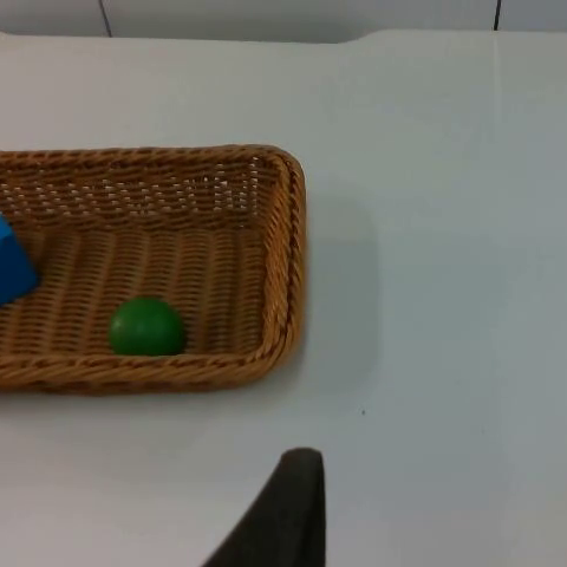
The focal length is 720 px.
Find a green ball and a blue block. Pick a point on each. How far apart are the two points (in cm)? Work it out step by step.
Green ball: pixel (145, 325), depth ≈ 43.0 cm
Blue block: pixel (6, 271), depth ≈ 47.0 cm
Difference across the image ≈ 10.6 cm
Depth difference = 47.0 − 43.0 = 4.0 cm
Straight-line distance = √(difference across the image² + depth difference²) = √(10.6² + 4.0²) = 11.3 cm
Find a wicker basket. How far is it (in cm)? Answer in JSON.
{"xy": [197, 229], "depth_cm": 53.2}
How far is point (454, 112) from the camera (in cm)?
64.0
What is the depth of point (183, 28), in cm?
75.4
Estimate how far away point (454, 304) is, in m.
0.50
